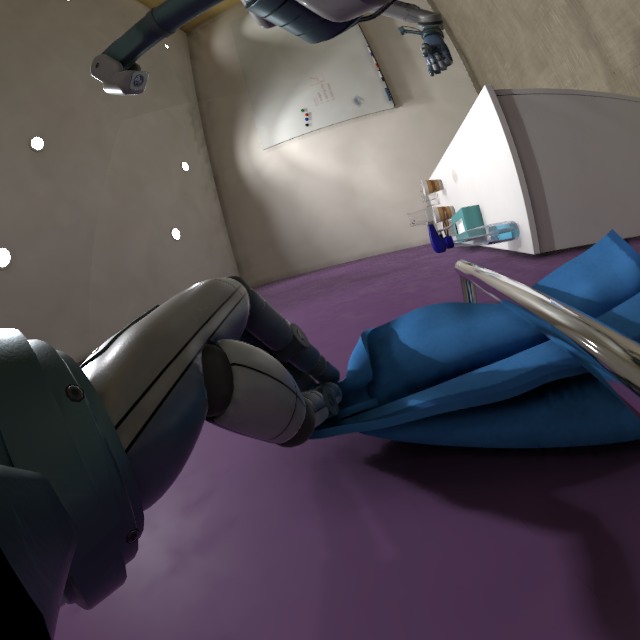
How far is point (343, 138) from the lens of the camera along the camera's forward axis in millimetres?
2117

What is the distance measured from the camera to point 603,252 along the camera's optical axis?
0.13 metres

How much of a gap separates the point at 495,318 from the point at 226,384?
15.9 centimetres

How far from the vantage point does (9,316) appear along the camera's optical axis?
29.35 inches

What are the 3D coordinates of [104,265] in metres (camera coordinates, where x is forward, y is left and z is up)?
(1.306, 1.195, 0.302)

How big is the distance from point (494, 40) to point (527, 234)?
6.227 ft

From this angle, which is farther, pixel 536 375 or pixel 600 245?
pixel 600 245

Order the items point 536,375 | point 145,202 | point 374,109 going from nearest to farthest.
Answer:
point 536,375
point 145,202
point 374,109

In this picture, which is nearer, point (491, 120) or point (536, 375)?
point (536, 375)

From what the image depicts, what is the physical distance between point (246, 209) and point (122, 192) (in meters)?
1.22

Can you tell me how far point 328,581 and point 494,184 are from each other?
0.94 m

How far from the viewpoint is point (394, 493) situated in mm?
125

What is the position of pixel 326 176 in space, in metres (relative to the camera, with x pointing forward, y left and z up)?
(2.248, -0.054, 1.194)

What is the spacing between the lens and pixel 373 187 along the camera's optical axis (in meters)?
2.19

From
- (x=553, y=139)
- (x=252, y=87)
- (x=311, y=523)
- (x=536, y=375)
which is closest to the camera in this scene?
(x=536, y=375)

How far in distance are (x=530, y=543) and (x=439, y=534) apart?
0.04 meters

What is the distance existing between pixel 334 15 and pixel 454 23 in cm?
287.9

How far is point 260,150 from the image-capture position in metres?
2.31

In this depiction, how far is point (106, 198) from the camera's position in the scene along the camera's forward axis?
1.32 meters

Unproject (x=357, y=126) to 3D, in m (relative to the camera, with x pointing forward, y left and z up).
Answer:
(2.058, -0.311, 1.603)

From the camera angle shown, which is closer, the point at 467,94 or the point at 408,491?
the point at 408,491

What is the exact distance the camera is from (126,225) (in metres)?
1.48

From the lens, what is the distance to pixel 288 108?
211.5 centimetres
